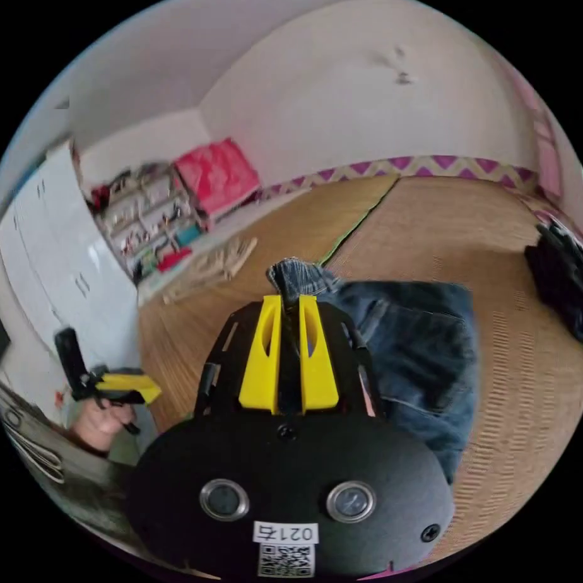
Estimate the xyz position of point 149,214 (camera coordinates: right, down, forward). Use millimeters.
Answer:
(-2856, -1555, 2726)

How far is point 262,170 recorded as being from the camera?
10.077 ft

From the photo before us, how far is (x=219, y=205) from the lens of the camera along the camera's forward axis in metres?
3.063

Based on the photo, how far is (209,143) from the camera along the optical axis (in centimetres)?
265.1

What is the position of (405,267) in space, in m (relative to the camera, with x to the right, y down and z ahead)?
(0.426, -0.090, 0.584)

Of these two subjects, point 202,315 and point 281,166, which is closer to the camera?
point 202,315

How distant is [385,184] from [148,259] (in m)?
4.064

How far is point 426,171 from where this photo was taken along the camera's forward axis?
4.854ft

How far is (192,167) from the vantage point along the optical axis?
262.0cm

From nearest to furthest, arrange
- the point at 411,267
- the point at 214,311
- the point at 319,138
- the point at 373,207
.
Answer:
1. the point at 411,267
2. the point at 214,311
3. the point at 373,207
4. the point at 319,138

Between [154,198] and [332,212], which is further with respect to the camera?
[154,198]

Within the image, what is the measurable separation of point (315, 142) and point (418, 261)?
102.94 inches

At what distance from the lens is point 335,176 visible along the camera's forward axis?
7.660 feet

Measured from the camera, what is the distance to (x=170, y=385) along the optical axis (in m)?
0.538

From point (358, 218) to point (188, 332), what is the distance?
1169 mm

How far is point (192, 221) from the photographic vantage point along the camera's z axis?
10.771 feet

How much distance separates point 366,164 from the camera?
1.932 m

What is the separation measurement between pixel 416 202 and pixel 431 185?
0.652 m

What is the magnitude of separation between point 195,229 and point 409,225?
378.2 centimetres

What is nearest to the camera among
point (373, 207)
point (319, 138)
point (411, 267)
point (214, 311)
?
point (411, 267)

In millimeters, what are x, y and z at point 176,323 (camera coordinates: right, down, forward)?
(-632, 176, 855)

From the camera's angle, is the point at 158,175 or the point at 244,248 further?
the point at 158,175

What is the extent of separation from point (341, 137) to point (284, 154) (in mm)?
1089
